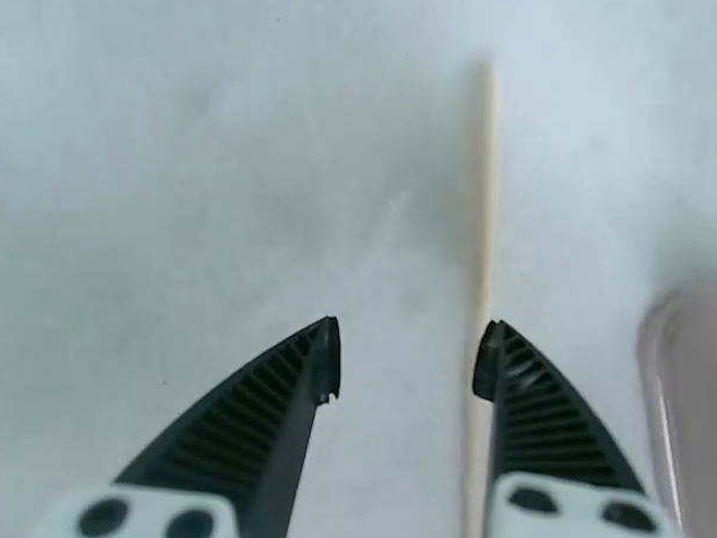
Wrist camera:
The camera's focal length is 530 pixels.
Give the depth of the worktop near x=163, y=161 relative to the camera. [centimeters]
around 14.3 centimeters
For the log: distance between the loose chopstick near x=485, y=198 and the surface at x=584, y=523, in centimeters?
around 9.2 centimeters
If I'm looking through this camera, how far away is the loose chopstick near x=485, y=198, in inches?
around 5.8 inches
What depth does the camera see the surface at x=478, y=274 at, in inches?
around 6.0 inches
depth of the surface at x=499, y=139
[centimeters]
around 14.5 centimeters
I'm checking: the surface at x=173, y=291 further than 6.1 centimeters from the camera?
yep
